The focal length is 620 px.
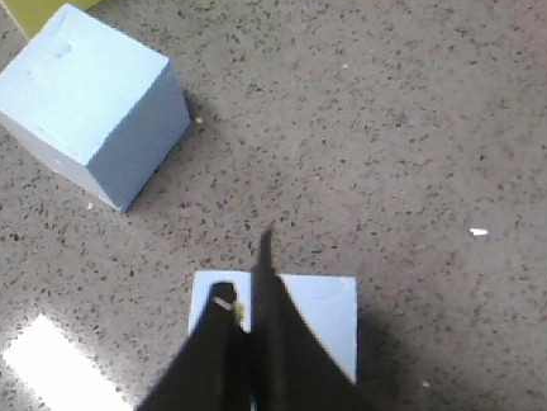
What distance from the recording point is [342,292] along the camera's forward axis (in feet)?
0.75

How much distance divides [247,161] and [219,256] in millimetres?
50

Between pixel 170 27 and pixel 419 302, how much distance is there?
19.4cm

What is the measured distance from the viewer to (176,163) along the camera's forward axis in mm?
312

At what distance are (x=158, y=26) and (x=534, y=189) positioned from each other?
211 millimetres

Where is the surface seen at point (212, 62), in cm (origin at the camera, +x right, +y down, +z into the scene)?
(-3.3, -7.7, 33.0)

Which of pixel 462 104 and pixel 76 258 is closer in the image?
pixel 76 258

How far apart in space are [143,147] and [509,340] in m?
0.18

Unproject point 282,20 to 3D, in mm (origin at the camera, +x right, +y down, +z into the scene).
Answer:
(5, -101, 338)

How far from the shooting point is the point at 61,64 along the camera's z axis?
26.3cm

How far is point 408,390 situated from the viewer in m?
0.28

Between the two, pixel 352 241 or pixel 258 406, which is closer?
pixel 258 406

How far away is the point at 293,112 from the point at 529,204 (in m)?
0.12

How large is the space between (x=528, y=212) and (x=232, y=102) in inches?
5.98

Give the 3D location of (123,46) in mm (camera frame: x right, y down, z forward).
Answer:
(-66, -70, 266)

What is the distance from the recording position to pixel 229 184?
0.31 metres

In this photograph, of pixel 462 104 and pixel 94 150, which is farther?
pixel 462 104

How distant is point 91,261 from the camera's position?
0.970ft

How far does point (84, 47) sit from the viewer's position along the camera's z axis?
0.874 feet

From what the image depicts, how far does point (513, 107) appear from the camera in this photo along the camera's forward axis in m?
0.32

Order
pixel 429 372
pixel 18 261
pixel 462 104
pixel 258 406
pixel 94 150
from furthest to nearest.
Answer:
pixel 462 104, pixel 18 261, pixel 429 372, pixel 94 150, pixel 258 406

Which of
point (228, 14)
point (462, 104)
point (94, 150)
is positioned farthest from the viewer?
point (228, 14)

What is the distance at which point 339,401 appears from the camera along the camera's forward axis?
78mm
